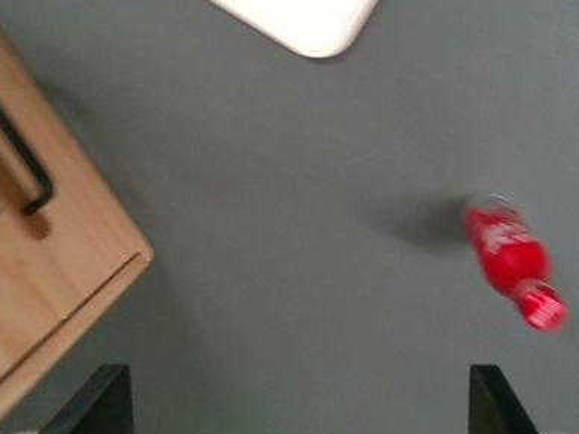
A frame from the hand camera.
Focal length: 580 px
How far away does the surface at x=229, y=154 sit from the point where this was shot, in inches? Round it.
22 inches.
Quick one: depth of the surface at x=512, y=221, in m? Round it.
0.49 metres.
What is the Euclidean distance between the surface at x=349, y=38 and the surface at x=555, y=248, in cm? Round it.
29 centimetres.
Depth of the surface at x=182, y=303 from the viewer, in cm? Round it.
63 centimetres.
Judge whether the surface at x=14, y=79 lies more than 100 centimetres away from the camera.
No.
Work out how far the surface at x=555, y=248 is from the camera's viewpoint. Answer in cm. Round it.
56 centimetres.
